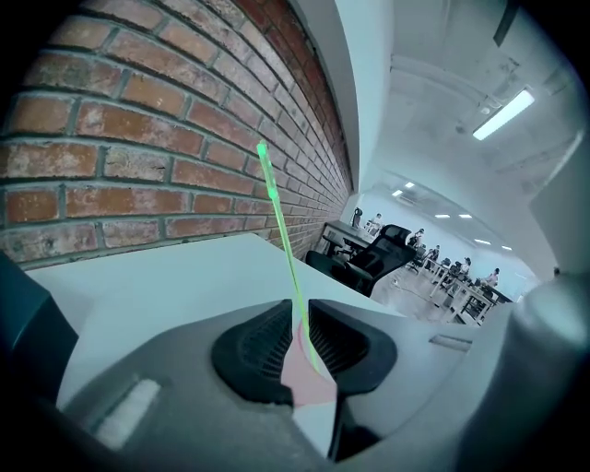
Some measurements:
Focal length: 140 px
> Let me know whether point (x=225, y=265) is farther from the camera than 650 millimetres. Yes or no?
no
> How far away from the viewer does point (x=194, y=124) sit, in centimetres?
Roughly 18.0 centimetres from the viewpoint.
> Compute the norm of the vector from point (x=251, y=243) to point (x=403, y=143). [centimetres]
329.8 centimetres or so.
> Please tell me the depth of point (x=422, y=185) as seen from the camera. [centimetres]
That's 205.9 centimetres.
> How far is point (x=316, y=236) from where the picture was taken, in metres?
Looks like 1.483 metres.
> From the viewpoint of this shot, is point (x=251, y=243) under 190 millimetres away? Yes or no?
no
